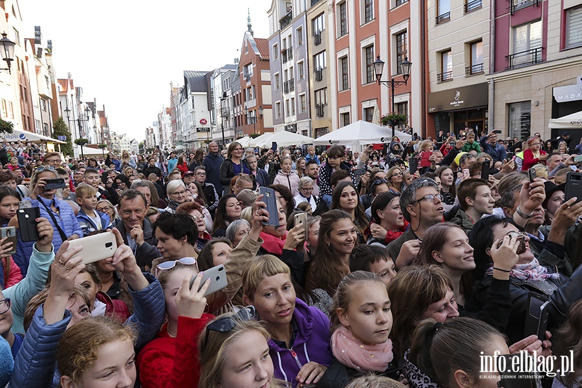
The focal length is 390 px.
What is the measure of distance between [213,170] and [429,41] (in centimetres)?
1634

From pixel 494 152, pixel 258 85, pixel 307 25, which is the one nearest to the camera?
pixel 494 152

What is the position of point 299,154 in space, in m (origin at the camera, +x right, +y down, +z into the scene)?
(0.49, -2.22, 21.66)

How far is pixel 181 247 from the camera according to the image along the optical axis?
12.2 feet

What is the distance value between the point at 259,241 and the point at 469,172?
192 inches

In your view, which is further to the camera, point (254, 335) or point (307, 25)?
point (307, 25)

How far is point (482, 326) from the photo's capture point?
6.63ft

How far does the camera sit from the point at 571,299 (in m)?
2.40

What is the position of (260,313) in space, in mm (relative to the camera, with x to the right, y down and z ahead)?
(-198, 791, 2562)

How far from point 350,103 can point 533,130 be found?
13707 millimetres

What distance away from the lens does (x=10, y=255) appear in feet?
10.5

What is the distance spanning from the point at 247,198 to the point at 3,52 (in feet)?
33.2

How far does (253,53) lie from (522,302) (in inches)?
1844

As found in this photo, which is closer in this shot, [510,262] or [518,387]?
[518,387]

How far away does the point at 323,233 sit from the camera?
3631 millimetres

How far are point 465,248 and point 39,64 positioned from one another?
56132mm

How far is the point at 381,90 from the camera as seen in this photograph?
24031mm

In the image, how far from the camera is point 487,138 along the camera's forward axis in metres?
10.2

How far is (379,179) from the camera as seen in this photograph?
5973 millimetres

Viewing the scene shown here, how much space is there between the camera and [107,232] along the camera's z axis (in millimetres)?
2412

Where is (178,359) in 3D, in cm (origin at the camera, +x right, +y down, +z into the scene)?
(-57, 84, 198)

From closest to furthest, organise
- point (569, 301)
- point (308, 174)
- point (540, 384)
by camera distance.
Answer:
point (540, 384), point (569, 301), point (308, 174)

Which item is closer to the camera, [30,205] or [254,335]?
[254,335]
